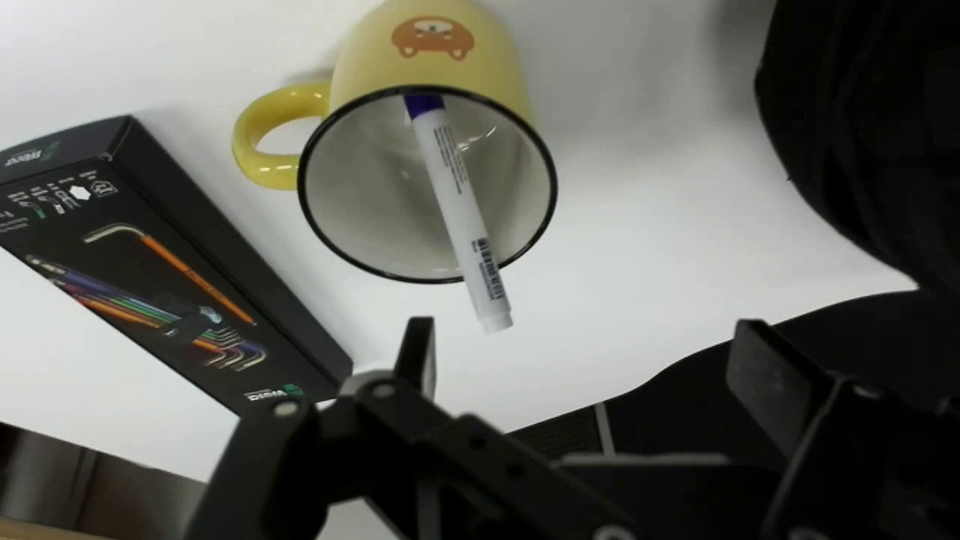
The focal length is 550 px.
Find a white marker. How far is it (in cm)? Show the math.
Pixel: (459, 198)
Endpoints: (442, 216), (477, 205)
Size in the image = sqrt((477 - 442)^2 + (216 - 205)^2) = 37 px
Physical size ≈ 1.5 cm
Depth = focal length * physical size / size in the image = 550 * 1.5 / 37 = 22.3 cm
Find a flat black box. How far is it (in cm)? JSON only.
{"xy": [166, 256], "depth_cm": 29.9}
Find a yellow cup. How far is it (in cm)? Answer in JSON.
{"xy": [367, 68], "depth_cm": 19.1}
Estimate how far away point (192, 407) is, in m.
0.49
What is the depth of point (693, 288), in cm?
40.2
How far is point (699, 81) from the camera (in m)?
0.27
